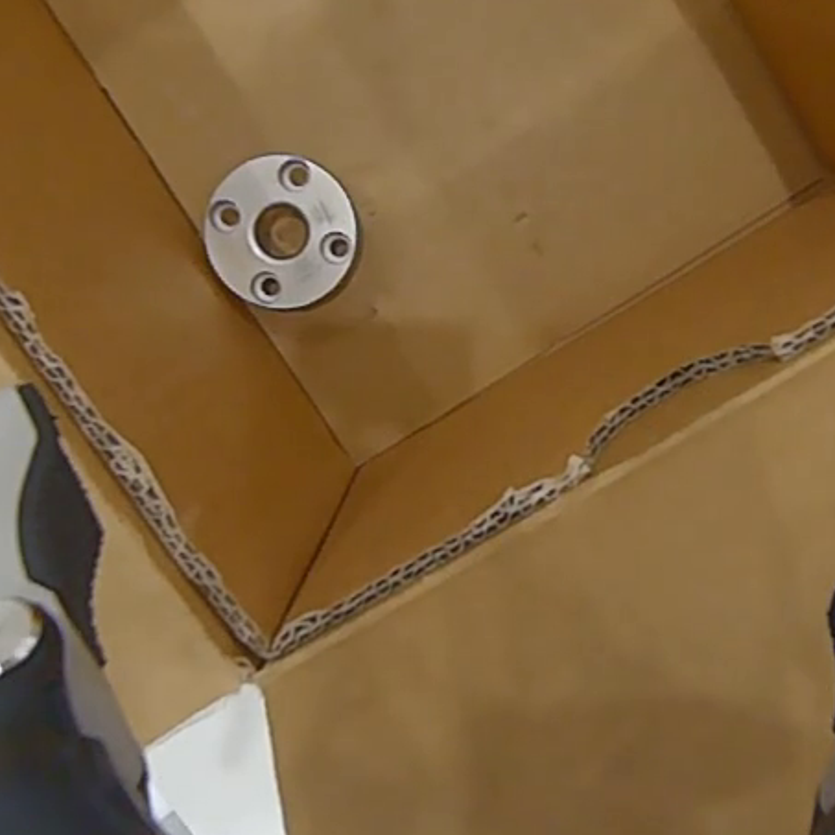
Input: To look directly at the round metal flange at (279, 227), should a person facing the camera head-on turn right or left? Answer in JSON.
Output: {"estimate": "right"}
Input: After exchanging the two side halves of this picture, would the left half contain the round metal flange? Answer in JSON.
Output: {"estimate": "no"}
